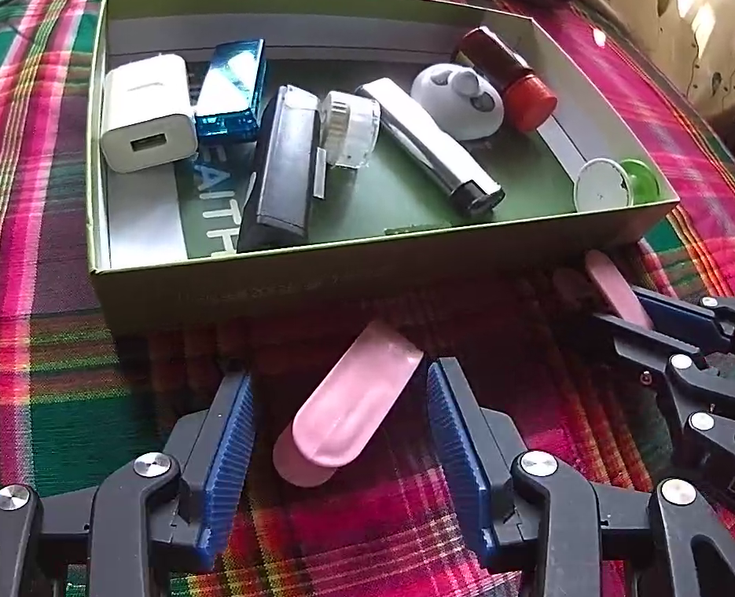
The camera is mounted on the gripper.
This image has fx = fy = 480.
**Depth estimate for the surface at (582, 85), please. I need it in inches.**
Approximately 9.0 in.

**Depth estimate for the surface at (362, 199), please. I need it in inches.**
Approximately 7.0 in.

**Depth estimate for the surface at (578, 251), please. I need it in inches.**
Approximately 7.6 in.

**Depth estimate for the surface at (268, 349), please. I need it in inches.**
Approximately 5.5 in.

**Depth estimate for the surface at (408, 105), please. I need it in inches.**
Approximately 7.8 in.

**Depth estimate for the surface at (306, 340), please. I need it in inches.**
Approximately 5.7 in.

